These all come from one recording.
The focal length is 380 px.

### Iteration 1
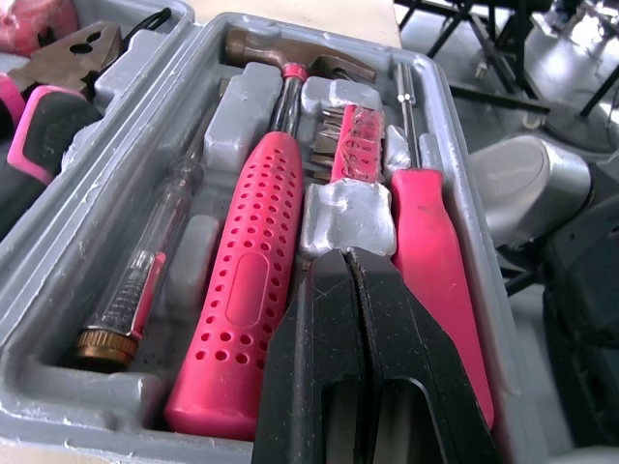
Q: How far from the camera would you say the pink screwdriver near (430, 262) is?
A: ~11.3 centimeters
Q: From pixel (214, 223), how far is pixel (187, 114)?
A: ~4.8 centimeters
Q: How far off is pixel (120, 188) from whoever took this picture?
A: ~10.7 centimeters
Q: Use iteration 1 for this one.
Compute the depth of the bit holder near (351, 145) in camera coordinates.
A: ~14.5 centimeters

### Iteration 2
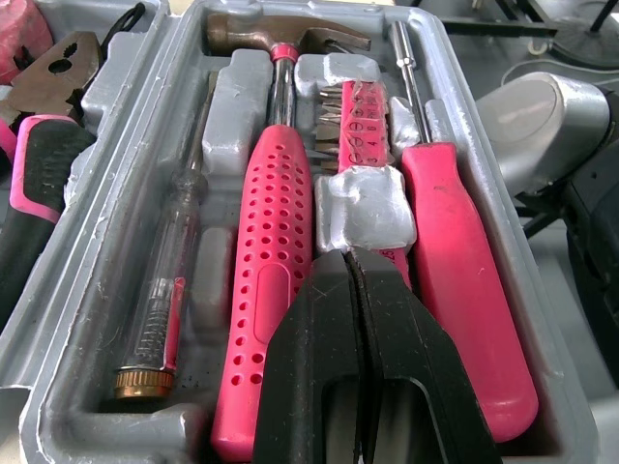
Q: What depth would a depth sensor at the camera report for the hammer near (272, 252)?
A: ~10.4 centimeters
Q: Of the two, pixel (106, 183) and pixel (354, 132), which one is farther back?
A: Pixel (354, 132)
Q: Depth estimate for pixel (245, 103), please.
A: ~14.1 centimeters
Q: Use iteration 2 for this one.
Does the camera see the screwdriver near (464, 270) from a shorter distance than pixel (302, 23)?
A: Yes
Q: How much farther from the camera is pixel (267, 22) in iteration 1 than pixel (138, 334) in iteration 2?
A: 9.8 centimeters
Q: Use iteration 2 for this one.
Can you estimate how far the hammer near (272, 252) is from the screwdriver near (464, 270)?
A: ~5.3 centimeters
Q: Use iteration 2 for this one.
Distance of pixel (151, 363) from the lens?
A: ~8.9 centimeters
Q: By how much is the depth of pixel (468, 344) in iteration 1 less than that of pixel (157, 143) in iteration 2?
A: 2.5 centimeters
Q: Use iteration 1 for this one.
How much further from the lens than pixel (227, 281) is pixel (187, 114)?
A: ~4.1 centimeters
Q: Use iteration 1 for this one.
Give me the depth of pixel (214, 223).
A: ~11.7 centimeters
